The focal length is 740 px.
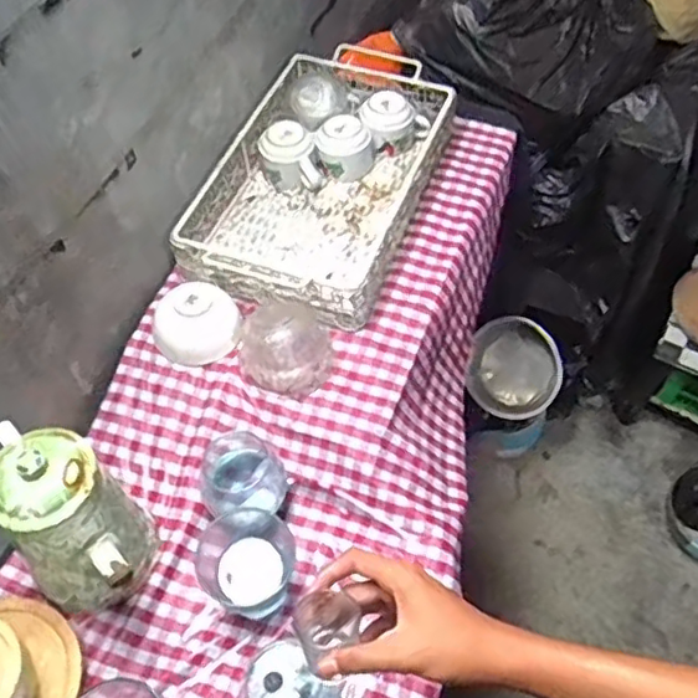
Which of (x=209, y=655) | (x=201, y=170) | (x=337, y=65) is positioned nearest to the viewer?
(x=209, y=655)

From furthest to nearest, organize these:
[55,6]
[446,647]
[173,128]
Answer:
1. [173,128]
2. [55,6]
3. [446,647]

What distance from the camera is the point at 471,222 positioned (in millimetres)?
1041

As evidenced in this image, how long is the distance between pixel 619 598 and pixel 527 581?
0.189 metres

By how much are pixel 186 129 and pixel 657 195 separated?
75.1cm

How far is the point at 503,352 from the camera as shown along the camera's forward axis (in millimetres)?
1597

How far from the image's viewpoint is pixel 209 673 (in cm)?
74.1

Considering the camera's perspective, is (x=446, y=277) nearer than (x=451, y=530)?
No

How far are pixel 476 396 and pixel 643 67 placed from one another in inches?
27.41

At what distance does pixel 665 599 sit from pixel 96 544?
4.097 ft

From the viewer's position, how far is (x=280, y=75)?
1.128 metres

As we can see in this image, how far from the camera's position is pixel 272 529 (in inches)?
29.42

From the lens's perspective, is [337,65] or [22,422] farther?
[337,65]

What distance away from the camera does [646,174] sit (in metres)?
1.185

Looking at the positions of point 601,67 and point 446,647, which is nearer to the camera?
point 446,647

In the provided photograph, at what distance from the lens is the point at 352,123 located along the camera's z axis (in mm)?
1070

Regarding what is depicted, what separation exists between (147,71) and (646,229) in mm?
831

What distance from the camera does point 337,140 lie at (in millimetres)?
1059

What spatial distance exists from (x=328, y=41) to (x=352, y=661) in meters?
1.081

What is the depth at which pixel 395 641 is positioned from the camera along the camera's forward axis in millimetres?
500

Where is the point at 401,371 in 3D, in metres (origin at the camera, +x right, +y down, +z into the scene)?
(0.064, 0.028, 0.897)

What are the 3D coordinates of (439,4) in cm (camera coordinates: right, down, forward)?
(13.4, -51.4, 110.7)

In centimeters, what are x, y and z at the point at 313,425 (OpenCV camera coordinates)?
(-4.1, 8.9, 86.9)
